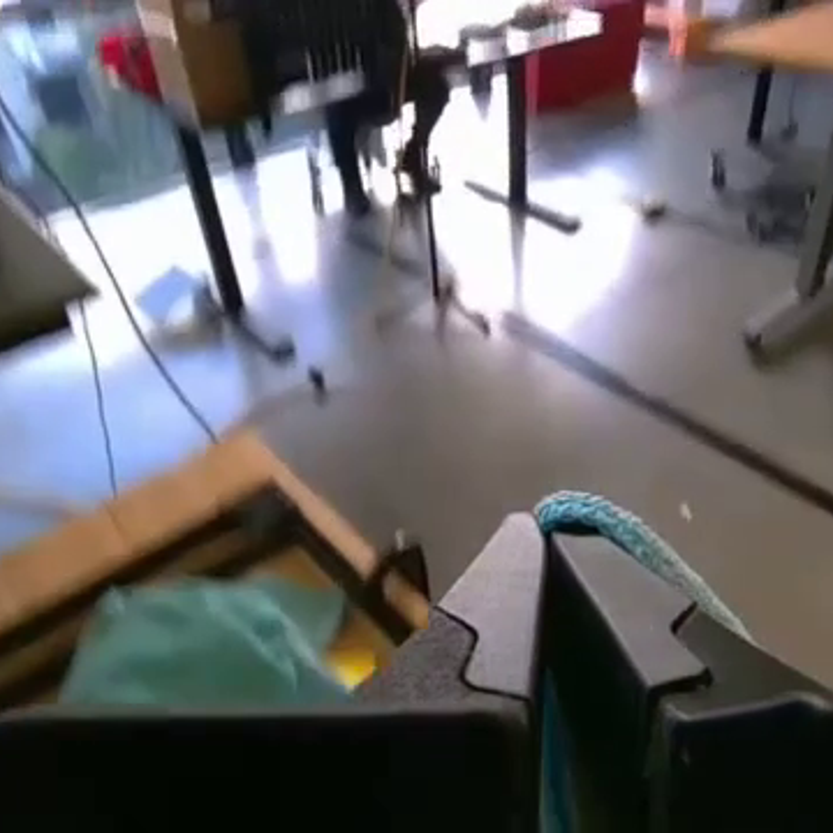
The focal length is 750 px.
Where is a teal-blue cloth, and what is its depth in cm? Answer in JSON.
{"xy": [195, 644], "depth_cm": 53.7}
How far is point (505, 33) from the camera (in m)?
2.654
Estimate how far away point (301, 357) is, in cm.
255.0
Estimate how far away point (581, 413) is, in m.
2.255
